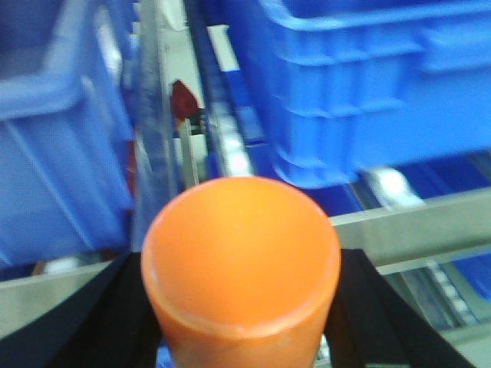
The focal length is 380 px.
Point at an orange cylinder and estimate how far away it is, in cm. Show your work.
Pixel: (241, 256)
Edge pixels: (143, 272), (338, 272)
Apparent span = 338 − 143 = 195 px
Real span ≈ 4.4 cm
Depth = focal length × real span / apparent span = 380 × 4.4 / 195 = 8.6 cm
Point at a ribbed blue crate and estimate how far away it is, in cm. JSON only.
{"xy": [65, 128], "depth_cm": 24.8}
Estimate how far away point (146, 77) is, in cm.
53.8
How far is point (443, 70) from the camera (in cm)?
30.9
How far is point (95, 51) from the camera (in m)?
0.329
